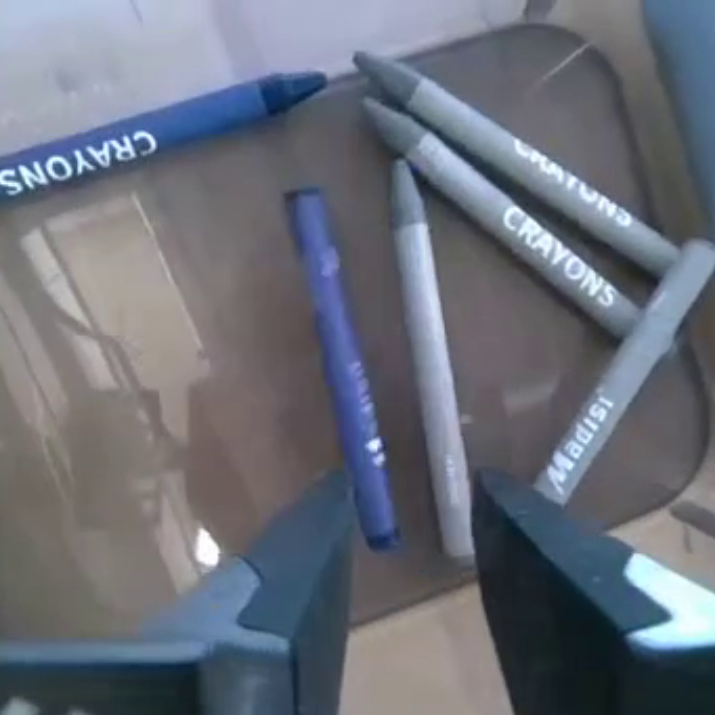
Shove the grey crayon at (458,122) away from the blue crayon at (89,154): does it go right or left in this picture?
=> Right
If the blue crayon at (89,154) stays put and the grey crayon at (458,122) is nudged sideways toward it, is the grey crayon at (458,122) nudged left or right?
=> Left
